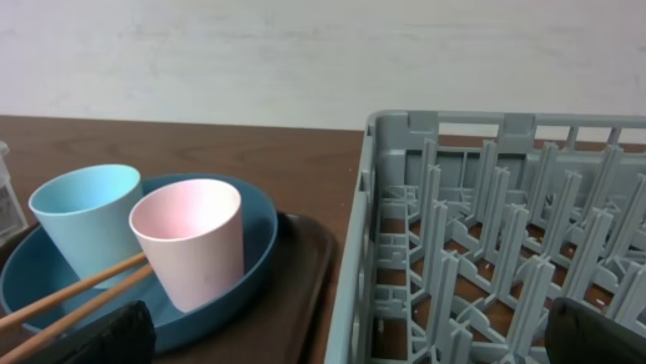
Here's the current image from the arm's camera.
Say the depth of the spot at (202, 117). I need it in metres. Roughly 0.656 m.
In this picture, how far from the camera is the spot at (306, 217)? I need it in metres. Depth: 0.415 m.
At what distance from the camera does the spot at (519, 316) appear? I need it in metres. I'd say 0.246 m.
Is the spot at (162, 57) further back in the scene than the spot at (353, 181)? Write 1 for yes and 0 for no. 1
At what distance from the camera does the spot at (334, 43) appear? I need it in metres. I'd estimate 0.553 m.
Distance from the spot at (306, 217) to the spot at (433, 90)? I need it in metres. The distance is about 0.275 m.
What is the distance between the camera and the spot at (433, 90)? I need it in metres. Roughly 0.556 m from the viewpoint.
